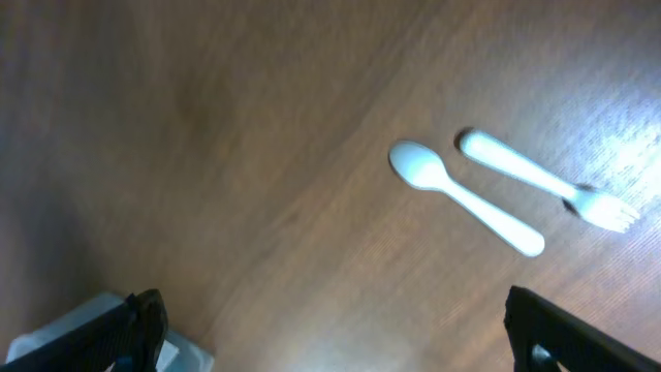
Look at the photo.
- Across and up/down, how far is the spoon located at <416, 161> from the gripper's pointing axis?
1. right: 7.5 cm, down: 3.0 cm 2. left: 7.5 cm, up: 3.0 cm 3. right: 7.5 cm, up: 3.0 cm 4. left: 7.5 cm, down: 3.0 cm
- 1
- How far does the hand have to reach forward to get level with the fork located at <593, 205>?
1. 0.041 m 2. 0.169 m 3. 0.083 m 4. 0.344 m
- 2
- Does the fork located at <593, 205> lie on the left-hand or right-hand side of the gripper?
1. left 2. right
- 2
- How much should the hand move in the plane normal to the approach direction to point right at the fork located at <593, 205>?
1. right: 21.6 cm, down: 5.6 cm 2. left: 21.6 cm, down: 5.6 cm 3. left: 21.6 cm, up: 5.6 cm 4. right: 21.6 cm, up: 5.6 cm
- 1
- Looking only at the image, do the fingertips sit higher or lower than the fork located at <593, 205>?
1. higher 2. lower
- 2
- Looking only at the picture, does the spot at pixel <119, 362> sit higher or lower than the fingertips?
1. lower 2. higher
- 1
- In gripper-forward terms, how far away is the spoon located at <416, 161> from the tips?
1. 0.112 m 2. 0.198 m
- 2
